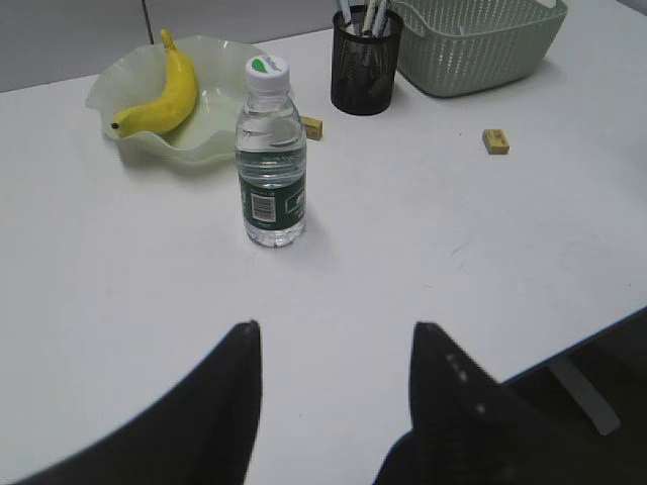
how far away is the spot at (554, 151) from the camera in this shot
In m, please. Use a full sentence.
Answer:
The spot at (554, 151) sits 0.574 m from the camera.
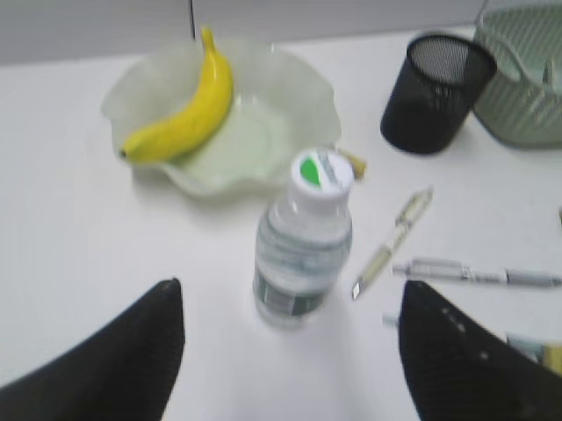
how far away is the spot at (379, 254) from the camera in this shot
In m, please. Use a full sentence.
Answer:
The spot at (379, 254) sits 0.369 m from the camera.
